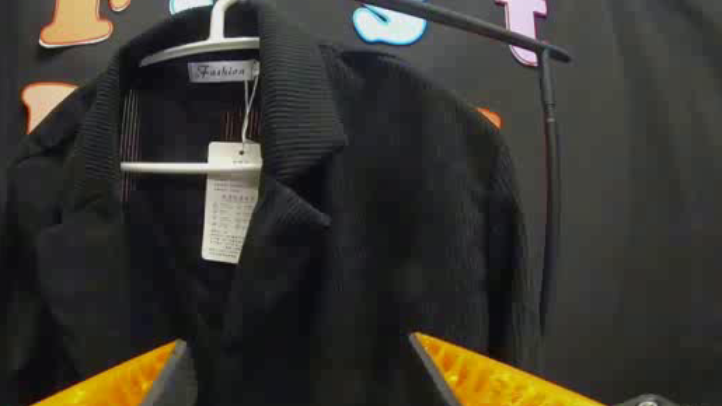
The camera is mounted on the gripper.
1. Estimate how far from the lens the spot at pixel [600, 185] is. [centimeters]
111.2 cm
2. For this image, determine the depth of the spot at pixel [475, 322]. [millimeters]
256 mm
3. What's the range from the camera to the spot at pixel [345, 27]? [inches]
37.8 in
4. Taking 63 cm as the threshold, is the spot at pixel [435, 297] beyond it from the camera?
nope
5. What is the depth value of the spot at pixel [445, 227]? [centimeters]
26.5 cm
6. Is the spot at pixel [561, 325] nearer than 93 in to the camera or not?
yep
